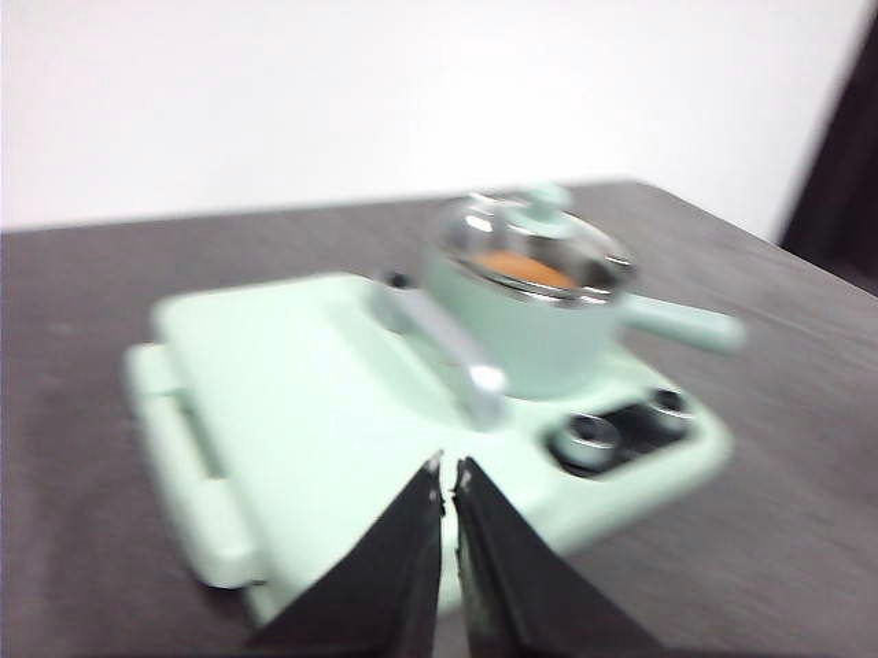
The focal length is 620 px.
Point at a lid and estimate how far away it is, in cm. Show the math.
Pixel: (528, 247)
Endpoints: (452, 203), (630, 279)
Size in the image = sqrt((630 - 452)**2 + (279 - 203)**2) = 194 px
True size ~ 15.3 cm
Depth = focal length * true size / size in the image = 620 * 15.3 / 194 = 48.9 cm
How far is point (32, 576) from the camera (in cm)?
33.7
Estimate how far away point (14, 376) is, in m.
0.46
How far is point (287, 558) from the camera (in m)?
0.28
